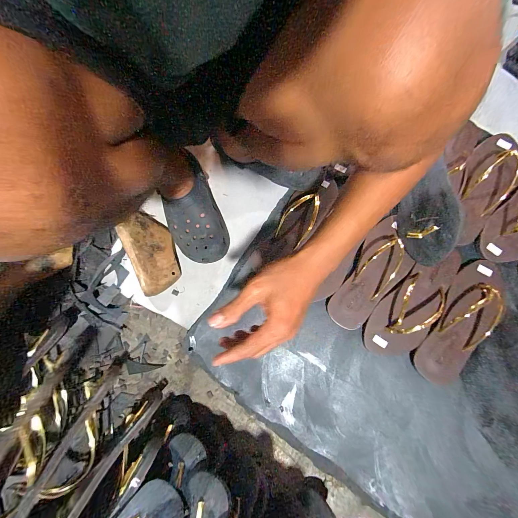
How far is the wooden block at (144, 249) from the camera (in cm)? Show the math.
Edges: (134, 213), (168, 288)
True span ≈ 16.2 cm
Span in pixels = √((168 − 134)² + (288 − 213)²) = 82 px
Focal length ≈ 260 px
Depth = focal length × true span ÷ span in pixels = 260 × 16.2 ÷ 82 = 51.4 cm
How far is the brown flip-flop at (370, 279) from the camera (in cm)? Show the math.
Edges: (399, 239), (331, 319)
True span ≈ 19.4 cm
Span in pixels = √((399 − 331)² + (319 − 239)²) = 105 px
Depth = focal length × true span ÷ span in pixels = 260 × 19.4 ÷ 105 = 48.0 cm
